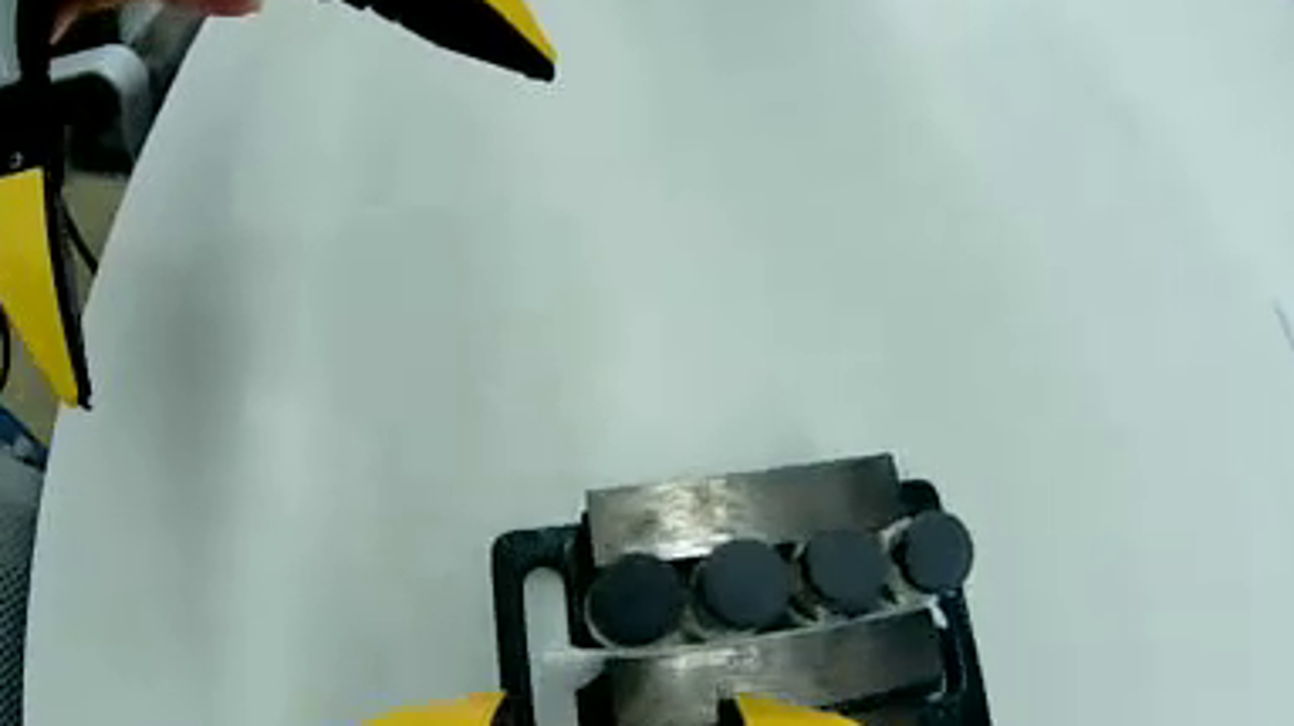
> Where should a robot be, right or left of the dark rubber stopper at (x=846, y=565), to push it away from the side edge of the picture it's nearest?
right
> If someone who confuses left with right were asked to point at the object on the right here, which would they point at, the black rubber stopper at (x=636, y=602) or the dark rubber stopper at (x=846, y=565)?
the black rubber stopper
